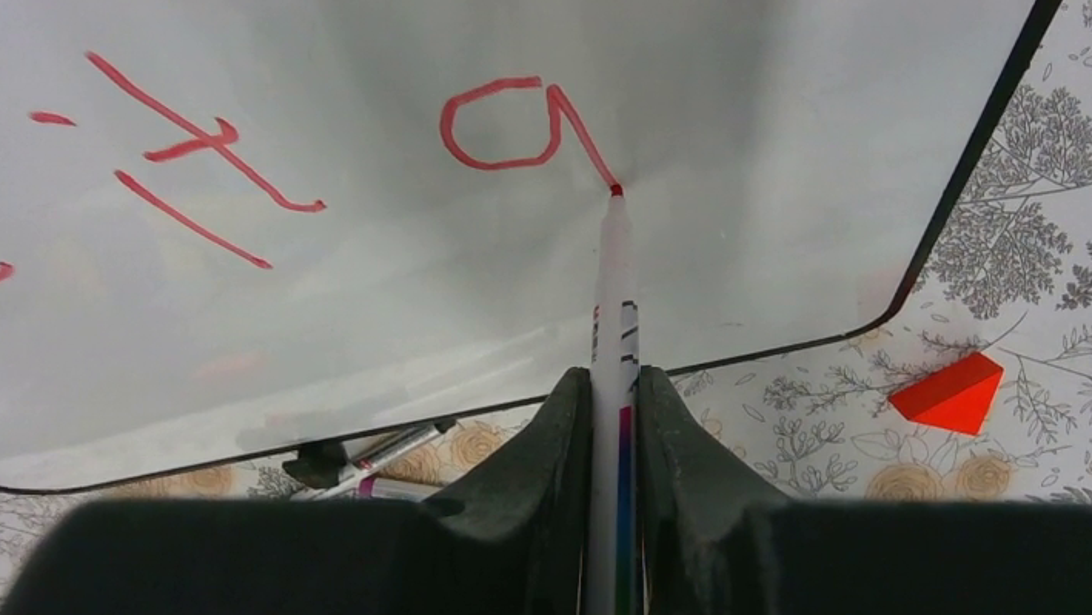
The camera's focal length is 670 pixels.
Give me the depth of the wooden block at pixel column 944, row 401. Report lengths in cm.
30.2 centimeters
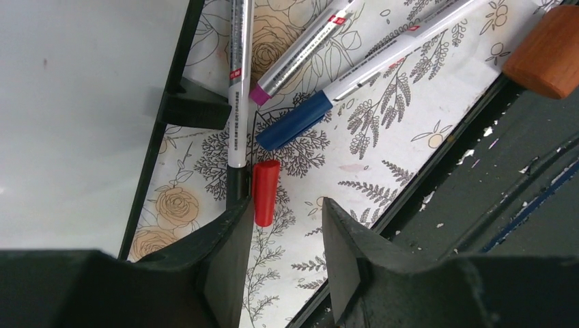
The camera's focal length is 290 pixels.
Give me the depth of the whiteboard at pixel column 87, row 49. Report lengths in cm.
9.9 centimeters
